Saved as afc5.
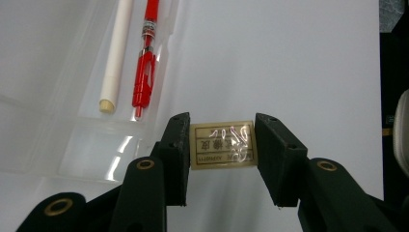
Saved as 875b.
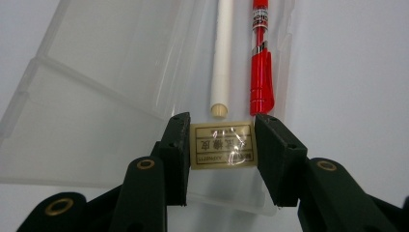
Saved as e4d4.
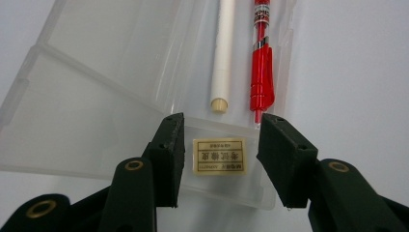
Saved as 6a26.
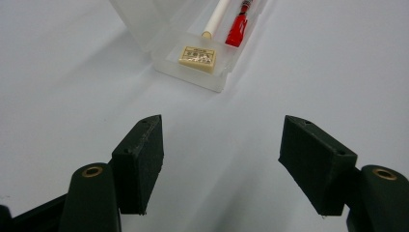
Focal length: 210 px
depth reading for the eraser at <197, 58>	8 in
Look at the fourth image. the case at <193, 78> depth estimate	7 in
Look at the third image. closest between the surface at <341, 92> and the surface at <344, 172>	The surface at <344, 172>
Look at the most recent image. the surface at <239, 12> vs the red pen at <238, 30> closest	The red pen at <238, 30>
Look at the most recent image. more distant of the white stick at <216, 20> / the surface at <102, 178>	The white stick at <216, 20>
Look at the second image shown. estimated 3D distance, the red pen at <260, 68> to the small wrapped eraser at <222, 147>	3 in
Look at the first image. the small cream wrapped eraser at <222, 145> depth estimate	4 in
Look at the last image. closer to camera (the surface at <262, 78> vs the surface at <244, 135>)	The surface at <244, 135>
